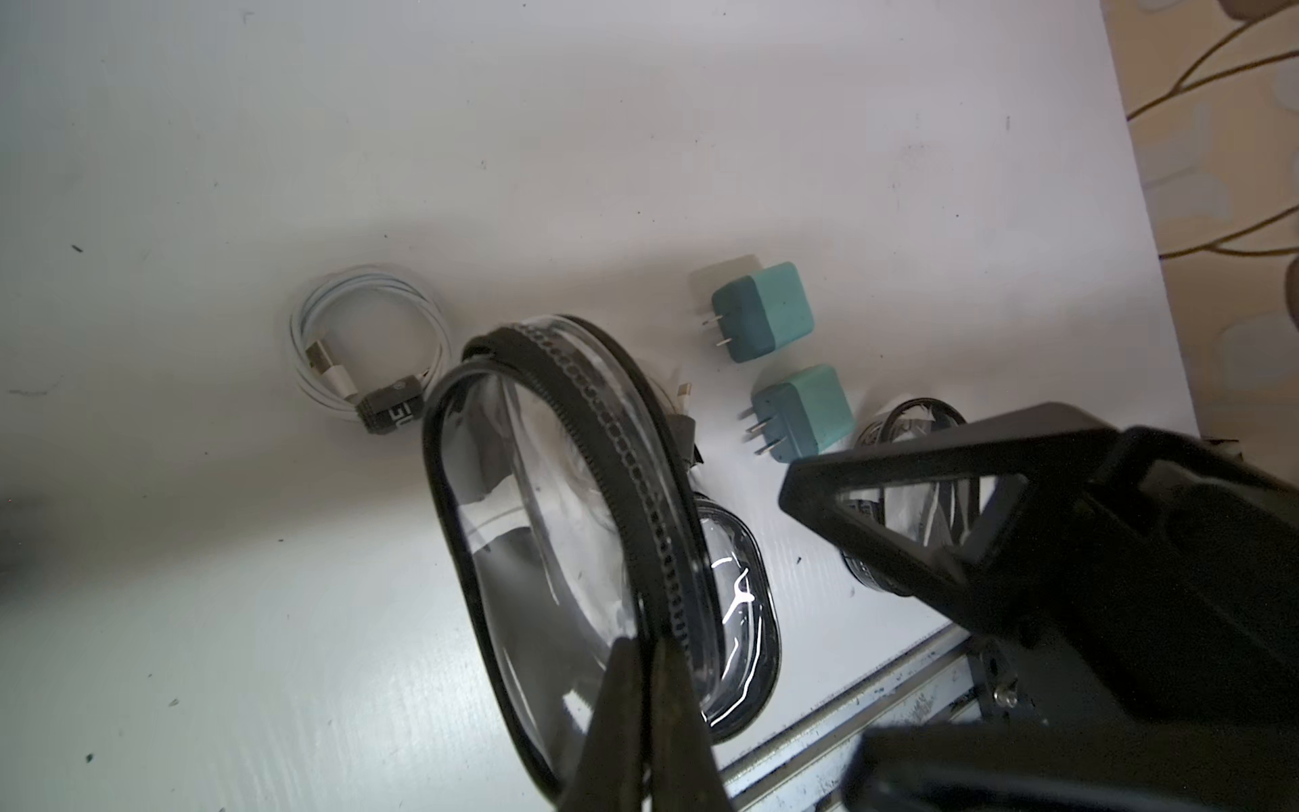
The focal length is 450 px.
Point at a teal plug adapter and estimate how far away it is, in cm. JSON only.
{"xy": [800, 407], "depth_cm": 24.2}
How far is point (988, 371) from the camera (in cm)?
33.0
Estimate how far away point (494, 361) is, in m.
0.11
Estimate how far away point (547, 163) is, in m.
0.23
